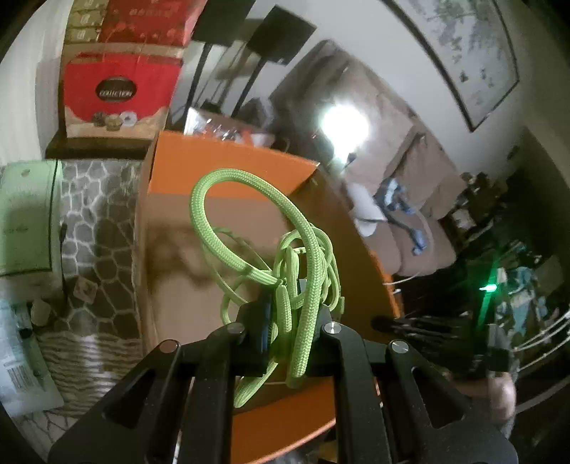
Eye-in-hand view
the spot at pixel x=138, y=249/the spot at pixel x=317, y=145 closer to camera - the spot at pixel x=138, y=249
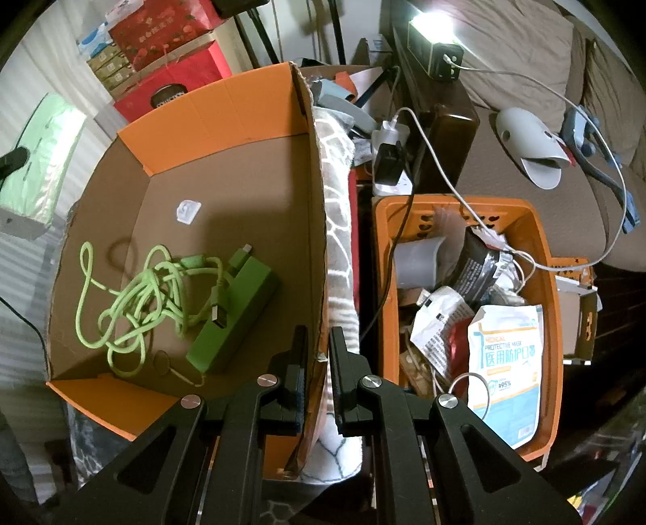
the spot at pixel x=476, y=141/the spot at pixel x=461, y=263 closer to camera - the spot at pixel x=461, y=263
